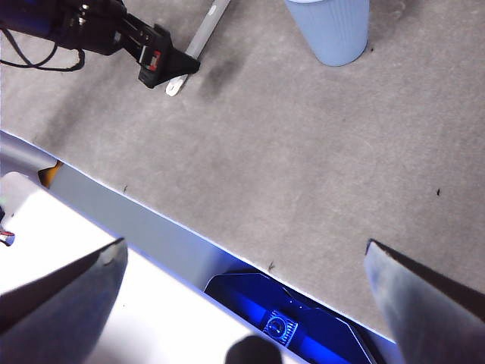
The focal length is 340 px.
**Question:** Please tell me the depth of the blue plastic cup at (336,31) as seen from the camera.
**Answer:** Looking through the camera, the blue plastic cup at (336,31) is about 30.4 centimeters away.

